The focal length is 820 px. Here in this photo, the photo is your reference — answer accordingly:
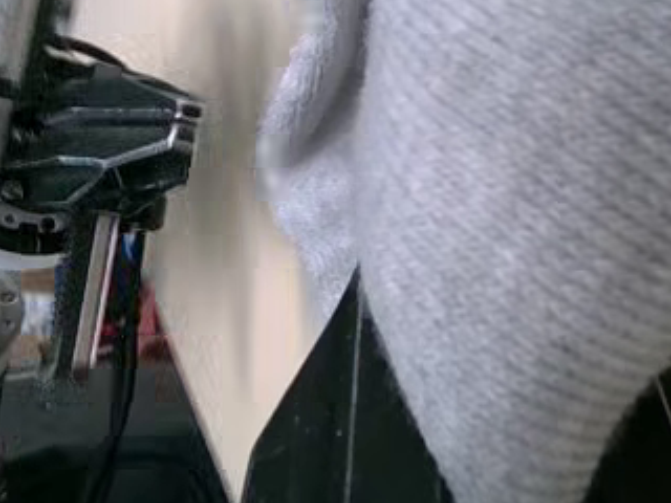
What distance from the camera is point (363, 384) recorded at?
65 mm

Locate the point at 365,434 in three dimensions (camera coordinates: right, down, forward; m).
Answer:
(0.002, 0.013, 0.061)

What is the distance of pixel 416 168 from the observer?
63mm

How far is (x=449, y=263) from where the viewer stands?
0.06 m

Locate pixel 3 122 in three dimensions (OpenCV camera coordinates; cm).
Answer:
(-8.2, -3.3, 21.2)

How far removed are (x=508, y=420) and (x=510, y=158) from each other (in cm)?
1.8

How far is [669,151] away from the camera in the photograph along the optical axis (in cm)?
5.0

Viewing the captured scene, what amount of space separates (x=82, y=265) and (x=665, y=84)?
19.5 cm

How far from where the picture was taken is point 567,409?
0.06m

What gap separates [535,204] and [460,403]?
0.01 metres

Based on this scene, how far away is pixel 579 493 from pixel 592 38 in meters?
0.03

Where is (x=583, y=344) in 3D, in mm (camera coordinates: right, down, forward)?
(17, 6, 55)

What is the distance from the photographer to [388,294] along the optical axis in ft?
0.21

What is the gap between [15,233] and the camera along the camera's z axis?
0.23 metres

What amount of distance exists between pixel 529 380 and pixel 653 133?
0.02 m

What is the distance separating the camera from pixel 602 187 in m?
0.05

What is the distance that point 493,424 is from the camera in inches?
2.29
